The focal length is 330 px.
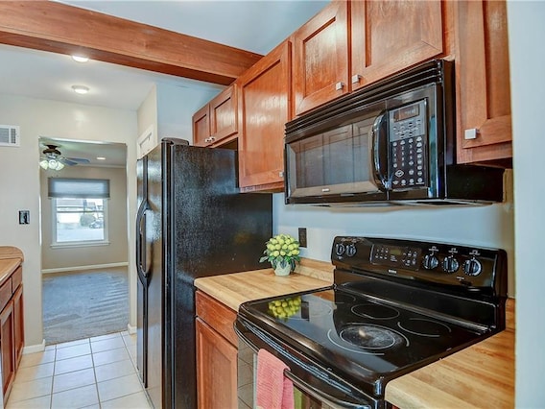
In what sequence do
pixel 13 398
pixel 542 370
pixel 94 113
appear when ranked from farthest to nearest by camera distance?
pixel 94 113 → pixel 13 398 → pixel 542 370

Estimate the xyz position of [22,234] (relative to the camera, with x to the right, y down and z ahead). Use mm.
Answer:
(-2260, 273, 2876)

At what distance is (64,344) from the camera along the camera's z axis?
3086 mm

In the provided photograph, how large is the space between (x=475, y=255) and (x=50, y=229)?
293 inches

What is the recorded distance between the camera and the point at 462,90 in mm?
888

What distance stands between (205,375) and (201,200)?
94 cm

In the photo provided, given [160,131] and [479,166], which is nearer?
[479,166]

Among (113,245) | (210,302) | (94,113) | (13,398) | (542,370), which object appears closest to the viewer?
(542,370)

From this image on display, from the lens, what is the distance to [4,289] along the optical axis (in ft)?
7.00

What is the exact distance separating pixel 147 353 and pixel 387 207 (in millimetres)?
1845

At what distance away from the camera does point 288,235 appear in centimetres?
205

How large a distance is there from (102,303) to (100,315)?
524 mm

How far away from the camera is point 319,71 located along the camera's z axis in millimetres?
1370

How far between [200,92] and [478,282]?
250 cm

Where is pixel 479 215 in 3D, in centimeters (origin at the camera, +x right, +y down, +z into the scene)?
(72, 4, 117)

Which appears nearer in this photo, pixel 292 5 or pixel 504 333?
pixel 504 333

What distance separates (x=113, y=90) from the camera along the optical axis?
2797 mm

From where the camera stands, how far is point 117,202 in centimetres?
715

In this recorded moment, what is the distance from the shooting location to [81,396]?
2236 mm

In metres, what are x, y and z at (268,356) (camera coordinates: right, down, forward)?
(-0.02, 0.50, 1.08)

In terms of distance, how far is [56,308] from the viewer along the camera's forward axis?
4185 millimetres

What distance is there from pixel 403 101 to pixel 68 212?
24.2ft

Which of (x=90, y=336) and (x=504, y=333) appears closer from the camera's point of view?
(x=504, y=333)
